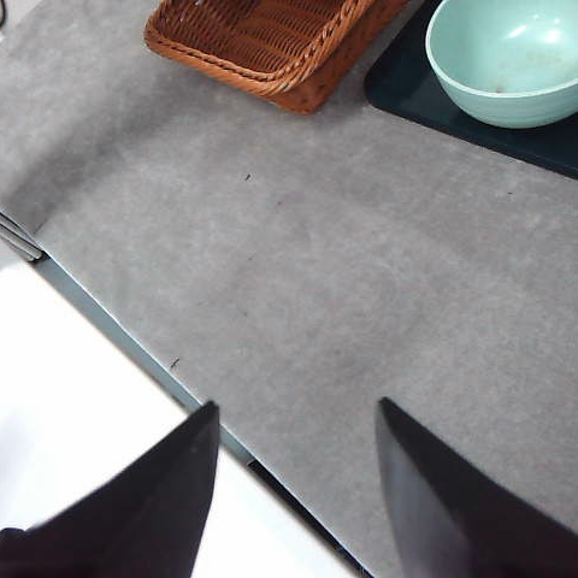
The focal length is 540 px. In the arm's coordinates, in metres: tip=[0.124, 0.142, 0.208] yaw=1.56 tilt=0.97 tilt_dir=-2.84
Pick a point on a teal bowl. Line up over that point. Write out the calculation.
Teal bowl: pixel (519, 63)
Spot straight below the gripper: (447, 525)
Error right in the image: about 0.090 m
Error up in the image: about 0.290 m
Image right, in the arm's axes = (cos(yaw), sin(yaw)) = (cos(1.56), sin(1.56)) = (0.011, 1.000)
Image up, in the arm's axes = (-sin(yaw), cos(yaw)) = (-1.000, 0.011)
Move = error right * image right + error up * image up = 0.090 * (0.011, 1.000) + 0.290 * (-1.000, 0.011) = (-0.289, 0.093) m
New position = tip + move = (0.124, 0.142) + (-0.289, 0.093) = (-0.165, 0.235) m
Distance to move = sqrt((-0.289)^2 + 0.093^2) = 0.304 m
Already lined up (within 0.02 m)? 0.304 >= 0.02, so no
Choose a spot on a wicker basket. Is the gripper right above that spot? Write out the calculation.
Wicker basket: pixel (265, 59)
Spot straight below the gripper: (447, 525)
Error right in the image: about -0.103 m
Error up in the image: about 0.377 m
Image right, in the arm's axes = (cos(yaw), sin(yaw)) = (cos(1.56), sin(1.56)) = (0.011, 1.000)
Image up, in the arm's axes = (-sin(yaw), cos(yaw)) = (-1.000, 0.011)
Move = error right * image right + error up * image up = -0.103 * (0.011, 1.000) + 0.377 * (-1.000, 0.011) = (-0.378, -0.099) m
New position = tip + move = (0.124, 0.142) + (-0.378, -0.099) = (-0.254, 0.043) m
Distance to move = sqrt((-0.378)^2 + (-0.099)^2) = 0.391 m
Lined up (within 0.02 m)? 0.391 >= 0.02, so no
